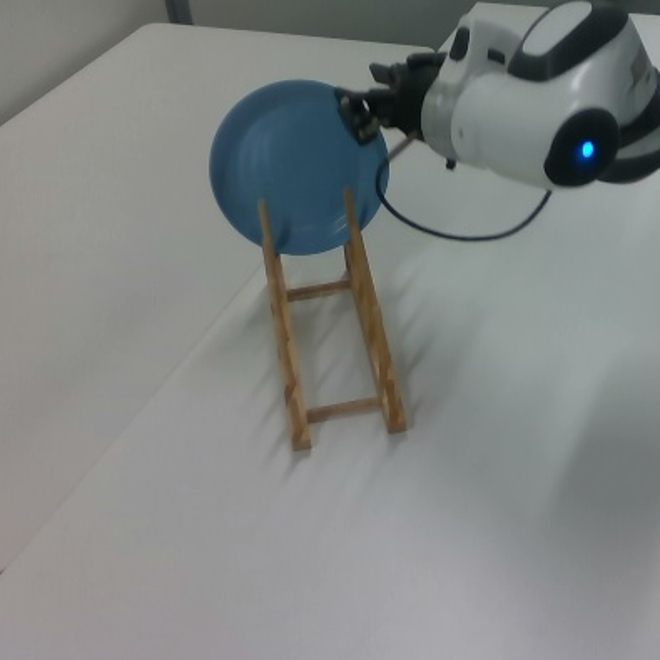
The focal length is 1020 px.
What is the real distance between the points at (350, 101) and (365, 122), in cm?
5.2
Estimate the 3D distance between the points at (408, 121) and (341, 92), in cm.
13.2
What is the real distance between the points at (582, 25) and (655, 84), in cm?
9.4
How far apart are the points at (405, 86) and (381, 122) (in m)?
0.051
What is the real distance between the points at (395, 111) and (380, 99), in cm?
4.7
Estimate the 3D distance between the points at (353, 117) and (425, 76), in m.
0.090
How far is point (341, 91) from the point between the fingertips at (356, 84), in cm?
3.2
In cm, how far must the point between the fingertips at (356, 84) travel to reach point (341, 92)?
3.6
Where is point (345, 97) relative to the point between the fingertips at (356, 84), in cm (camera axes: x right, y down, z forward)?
-1.0, 2.0, -3.2
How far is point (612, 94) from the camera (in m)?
0.832
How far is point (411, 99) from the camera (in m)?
0.953
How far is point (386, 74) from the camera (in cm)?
107.8
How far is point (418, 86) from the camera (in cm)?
95.3
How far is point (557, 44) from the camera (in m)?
0.842
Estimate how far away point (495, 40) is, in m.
0.921
